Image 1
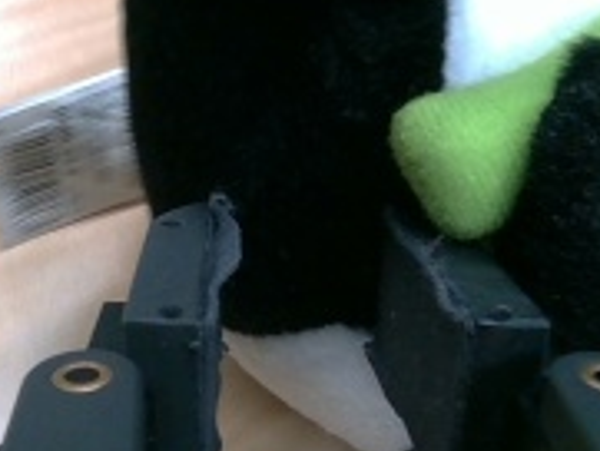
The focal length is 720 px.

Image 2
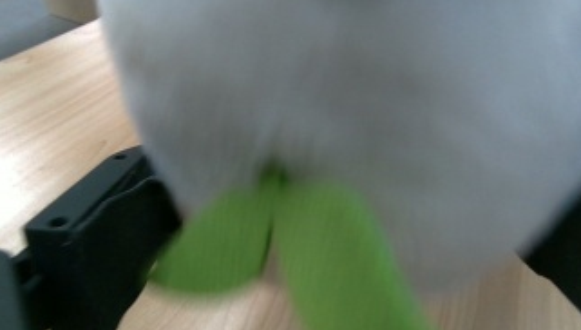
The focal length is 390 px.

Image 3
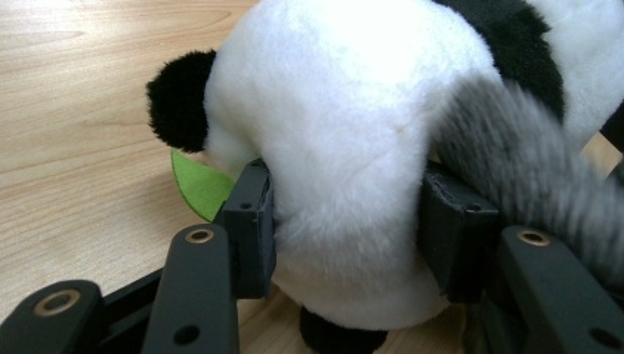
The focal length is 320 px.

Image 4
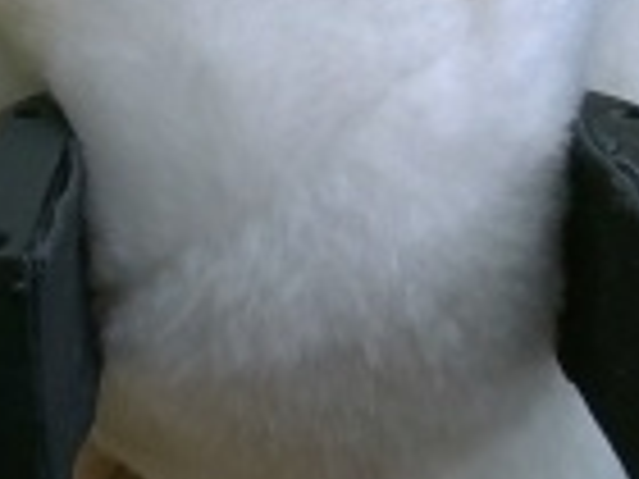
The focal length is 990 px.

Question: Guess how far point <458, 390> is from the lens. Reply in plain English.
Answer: The camera is 105 mm from point <458, 390>.

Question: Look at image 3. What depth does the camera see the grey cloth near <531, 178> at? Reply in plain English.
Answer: Around 76 mm.

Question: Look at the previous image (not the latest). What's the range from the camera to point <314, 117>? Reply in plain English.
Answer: 94 mm, roughly.

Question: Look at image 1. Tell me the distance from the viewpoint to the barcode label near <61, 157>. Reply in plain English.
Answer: About 167 mm from the camera.

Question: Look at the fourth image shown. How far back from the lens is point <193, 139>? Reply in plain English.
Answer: About 99 mm from the camera.

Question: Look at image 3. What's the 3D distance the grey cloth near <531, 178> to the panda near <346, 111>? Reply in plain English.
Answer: roughly 49 mm

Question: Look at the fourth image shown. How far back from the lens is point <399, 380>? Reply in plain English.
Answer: It's 110 mm away.

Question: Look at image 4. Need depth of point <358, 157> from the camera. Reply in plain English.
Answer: Approximately 100 mm.

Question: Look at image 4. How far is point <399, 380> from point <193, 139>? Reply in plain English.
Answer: It comes to 35 mm.

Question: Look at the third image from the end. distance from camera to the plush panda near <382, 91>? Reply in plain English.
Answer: Approximately 62 mm.

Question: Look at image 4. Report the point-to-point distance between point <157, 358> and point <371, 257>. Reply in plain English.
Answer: ~24 mm

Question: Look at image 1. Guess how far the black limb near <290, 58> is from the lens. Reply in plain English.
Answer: It's about 121 mm away.

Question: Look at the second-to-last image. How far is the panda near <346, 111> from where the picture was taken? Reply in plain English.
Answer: Estimated at 93 mm.

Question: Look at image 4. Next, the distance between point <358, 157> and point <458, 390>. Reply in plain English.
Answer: Close to 26 mm.

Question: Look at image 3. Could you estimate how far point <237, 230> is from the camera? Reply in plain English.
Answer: About 74 mm from the camera.

